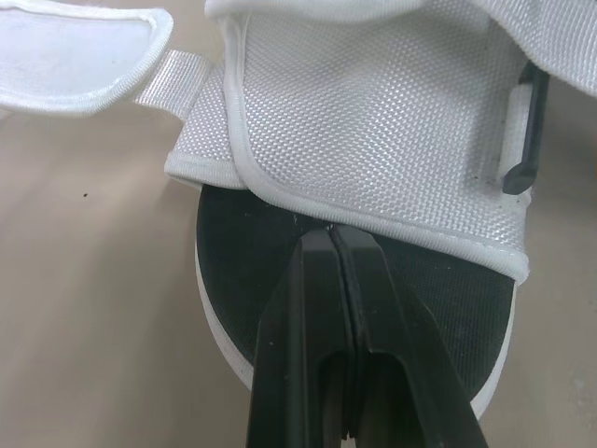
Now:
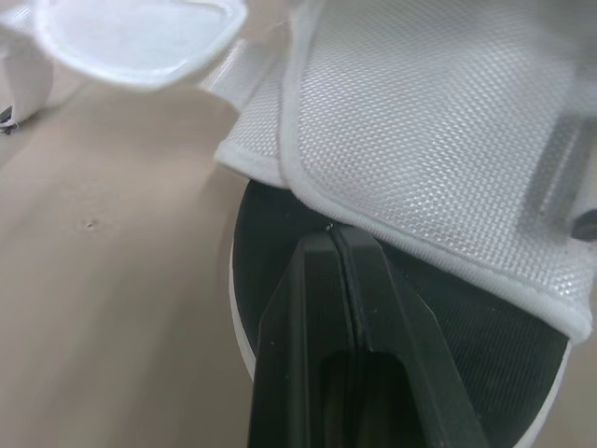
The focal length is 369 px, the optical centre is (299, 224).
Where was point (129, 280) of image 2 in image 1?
[125, 261]
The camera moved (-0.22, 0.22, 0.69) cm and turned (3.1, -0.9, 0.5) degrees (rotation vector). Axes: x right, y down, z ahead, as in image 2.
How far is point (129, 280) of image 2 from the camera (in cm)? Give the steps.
In image 1: (125, 261)
Lens distortion: small
Corrected for the turn = (125, 261) rotated by (-3.1, 0.9, -0.5) degrees = (131, 282)
Shift in x = 131 - 129 = 2 px, too small to triangulate
Estimated depth ≈ 13.1 cm
